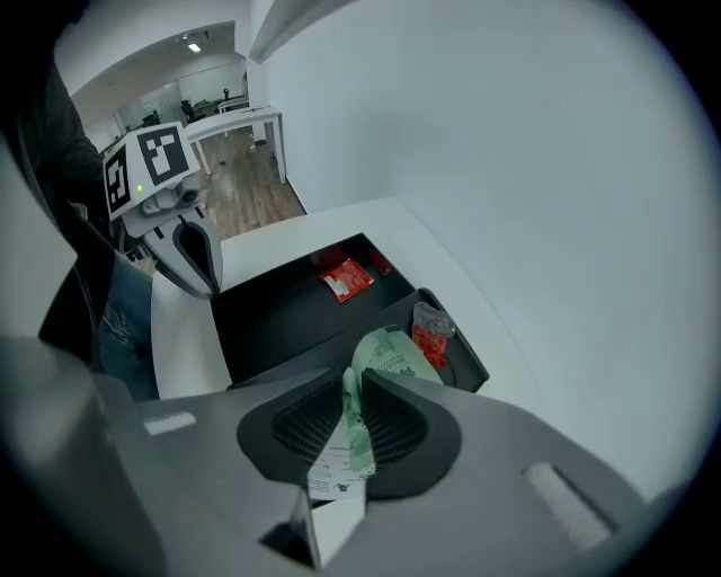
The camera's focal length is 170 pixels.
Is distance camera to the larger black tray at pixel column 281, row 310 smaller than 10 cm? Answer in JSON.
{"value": false}
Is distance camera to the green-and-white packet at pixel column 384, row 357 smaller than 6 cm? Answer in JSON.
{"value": false}
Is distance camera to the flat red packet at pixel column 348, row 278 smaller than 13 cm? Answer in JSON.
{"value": false}
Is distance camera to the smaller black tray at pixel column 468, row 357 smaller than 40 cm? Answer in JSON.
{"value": true}
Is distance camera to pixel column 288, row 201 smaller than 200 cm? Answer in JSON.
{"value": true}
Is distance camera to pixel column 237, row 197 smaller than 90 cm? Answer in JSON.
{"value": false}
